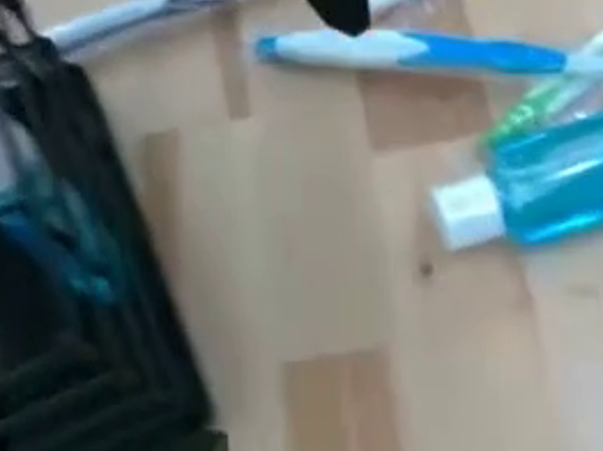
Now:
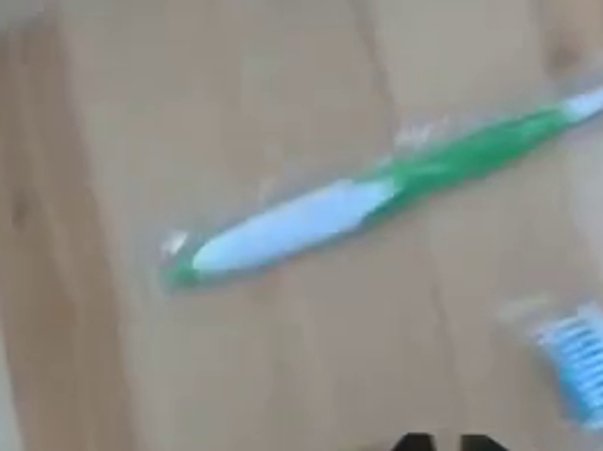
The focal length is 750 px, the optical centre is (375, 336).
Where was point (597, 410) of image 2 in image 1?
out of view
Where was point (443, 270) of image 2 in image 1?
out of view
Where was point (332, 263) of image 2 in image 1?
out of view
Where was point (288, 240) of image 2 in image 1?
out of view
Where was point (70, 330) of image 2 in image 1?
out of view
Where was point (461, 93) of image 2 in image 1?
out of view
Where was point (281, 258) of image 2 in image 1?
out of view
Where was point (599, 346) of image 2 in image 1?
out of view
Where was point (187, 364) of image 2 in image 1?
out of view
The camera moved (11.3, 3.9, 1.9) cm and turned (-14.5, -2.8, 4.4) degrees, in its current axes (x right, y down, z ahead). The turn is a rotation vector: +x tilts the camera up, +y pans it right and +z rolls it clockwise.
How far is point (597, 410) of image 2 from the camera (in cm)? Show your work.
Match in image 1: out of view, so can't triangulate
Estimated depth ≈ 20.0 cm
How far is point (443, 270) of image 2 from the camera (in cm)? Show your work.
Match in image 1: out of view, so can't triangulate
Estimated depth ≈ 21.0 cm
